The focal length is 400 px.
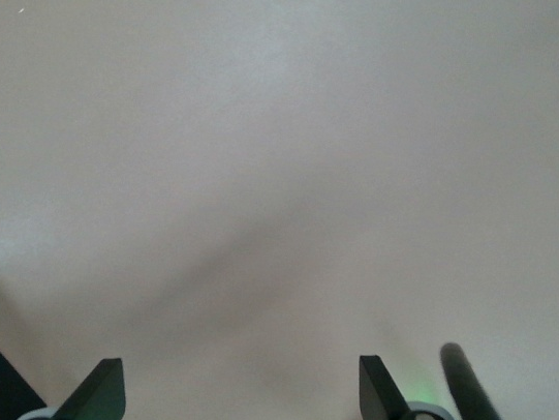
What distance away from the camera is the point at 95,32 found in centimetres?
50.2

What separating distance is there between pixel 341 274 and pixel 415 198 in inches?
6.06

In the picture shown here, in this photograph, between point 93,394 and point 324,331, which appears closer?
point 93,394

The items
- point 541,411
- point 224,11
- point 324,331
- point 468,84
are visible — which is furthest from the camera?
point 541,411

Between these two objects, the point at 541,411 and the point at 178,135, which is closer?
the point at 178,135

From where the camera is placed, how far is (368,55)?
1.737ft

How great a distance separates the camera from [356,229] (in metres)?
0.58

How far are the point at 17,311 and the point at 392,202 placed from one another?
0.57 m

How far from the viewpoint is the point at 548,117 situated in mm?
563

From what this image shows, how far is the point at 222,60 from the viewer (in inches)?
20.45

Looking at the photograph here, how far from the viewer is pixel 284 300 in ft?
1.96

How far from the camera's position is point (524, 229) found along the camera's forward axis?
598 mm

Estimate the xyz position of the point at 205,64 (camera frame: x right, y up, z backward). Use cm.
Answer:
(-9.7, 18.9, -51.9)

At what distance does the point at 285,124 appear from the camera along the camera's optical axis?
0.54 metres

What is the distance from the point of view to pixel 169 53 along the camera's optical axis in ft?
1.68

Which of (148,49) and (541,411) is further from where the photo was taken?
(541,411)

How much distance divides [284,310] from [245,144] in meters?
0.25

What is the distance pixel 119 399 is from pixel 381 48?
0.51 meters

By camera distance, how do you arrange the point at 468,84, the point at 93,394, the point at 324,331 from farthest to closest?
the point at 324,331 → the point at 468,84 → the point at 93,394

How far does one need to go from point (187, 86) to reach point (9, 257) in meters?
0.35

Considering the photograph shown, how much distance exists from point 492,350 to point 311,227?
1.189ft

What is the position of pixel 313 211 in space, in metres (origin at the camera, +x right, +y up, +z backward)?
(0.048, -0.002, -0.571)

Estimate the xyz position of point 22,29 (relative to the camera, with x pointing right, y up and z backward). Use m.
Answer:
(-0.325, 0.228, -0.495)
